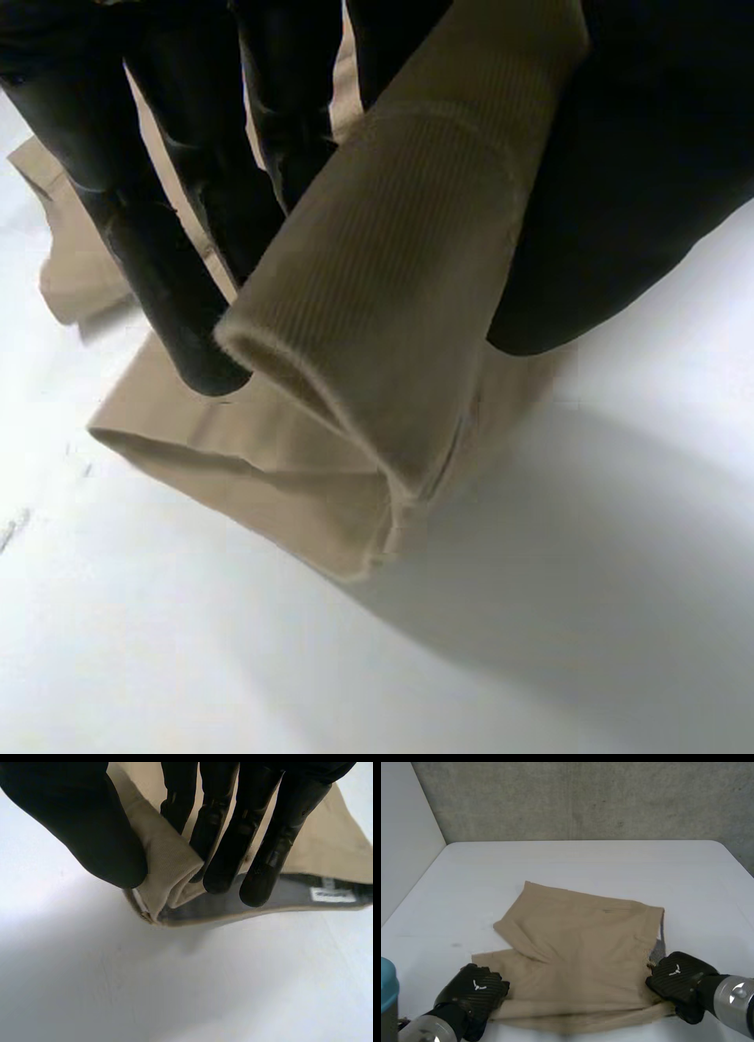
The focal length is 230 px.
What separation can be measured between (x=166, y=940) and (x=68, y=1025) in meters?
0.150

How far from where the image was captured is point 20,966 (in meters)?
0.272

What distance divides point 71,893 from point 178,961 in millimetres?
167

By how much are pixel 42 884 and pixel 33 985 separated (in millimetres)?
126

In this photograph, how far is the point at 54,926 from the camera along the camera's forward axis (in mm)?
289

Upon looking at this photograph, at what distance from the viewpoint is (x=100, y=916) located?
30.0 centimetres

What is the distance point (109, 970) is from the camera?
284 mm

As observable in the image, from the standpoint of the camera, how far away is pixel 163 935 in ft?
0.994

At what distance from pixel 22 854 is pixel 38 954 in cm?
13.7

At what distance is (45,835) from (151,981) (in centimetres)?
24.8

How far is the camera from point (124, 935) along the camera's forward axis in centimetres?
29.7

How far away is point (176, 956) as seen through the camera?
297 mm

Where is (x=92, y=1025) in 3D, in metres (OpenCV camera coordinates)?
(-0.108, 0.147, 0.266)

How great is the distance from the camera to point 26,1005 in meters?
0.263

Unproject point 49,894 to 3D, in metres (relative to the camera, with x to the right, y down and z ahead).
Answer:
(-0.177, -0.008, 0.299)

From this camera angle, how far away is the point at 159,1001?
0.926ft

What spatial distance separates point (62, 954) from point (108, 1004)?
8.4 cm

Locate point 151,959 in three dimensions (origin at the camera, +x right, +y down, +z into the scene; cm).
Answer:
(-4.2, 7.6, 29.3)
